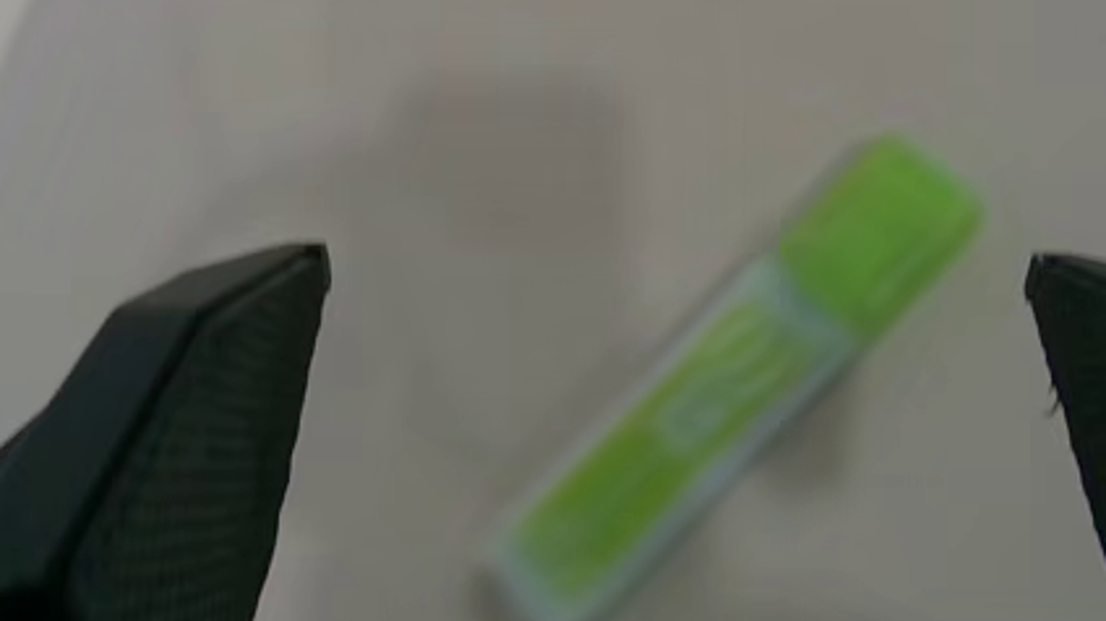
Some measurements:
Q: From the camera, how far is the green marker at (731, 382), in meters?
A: approximately 0.189 meters
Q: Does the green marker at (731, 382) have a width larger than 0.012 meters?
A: yes
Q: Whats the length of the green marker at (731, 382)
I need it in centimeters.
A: approximately 11.4 centimeters
